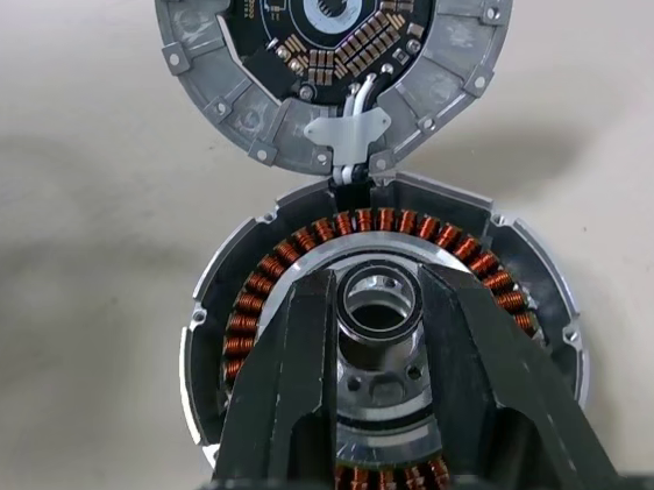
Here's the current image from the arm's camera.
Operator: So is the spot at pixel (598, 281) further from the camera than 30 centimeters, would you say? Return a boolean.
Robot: False
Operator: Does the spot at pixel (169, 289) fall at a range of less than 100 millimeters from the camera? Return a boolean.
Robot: False
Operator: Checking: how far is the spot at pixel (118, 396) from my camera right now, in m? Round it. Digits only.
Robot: 0.13
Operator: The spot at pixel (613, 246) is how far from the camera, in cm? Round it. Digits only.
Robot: 14
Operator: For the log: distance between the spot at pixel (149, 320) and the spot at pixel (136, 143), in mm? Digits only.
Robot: 84
